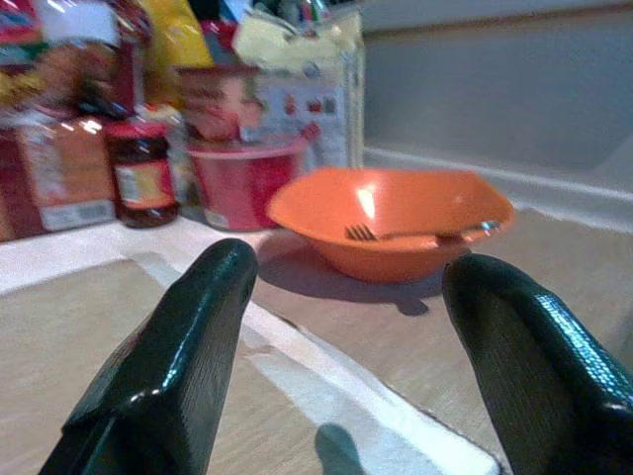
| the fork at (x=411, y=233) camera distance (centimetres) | 36.8 |
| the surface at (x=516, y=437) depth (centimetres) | 7.2 |
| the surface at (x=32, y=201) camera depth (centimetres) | 39.3 |
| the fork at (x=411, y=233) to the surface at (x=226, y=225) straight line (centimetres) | 18.6 |
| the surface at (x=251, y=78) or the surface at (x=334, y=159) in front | surface at (x=251, y=78) |
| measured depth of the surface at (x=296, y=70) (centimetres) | 47.1 |
